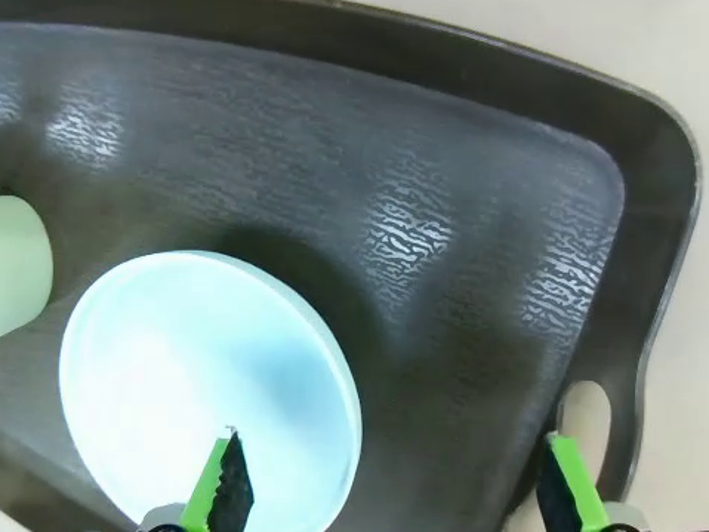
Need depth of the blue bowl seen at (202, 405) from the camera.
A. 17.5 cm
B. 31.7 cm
A.
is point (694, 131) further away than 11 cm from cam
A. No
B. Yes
B.
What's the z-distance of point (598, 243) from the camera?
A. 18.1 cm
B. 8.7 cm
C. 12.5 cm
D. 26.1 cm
A.
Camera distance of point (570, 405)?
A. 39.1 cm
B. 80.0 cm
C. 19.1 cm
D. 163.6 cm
C.
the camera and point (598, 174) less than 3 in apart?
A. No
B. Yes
A.
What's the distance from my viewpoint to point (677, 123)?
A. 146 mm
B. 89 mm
A.
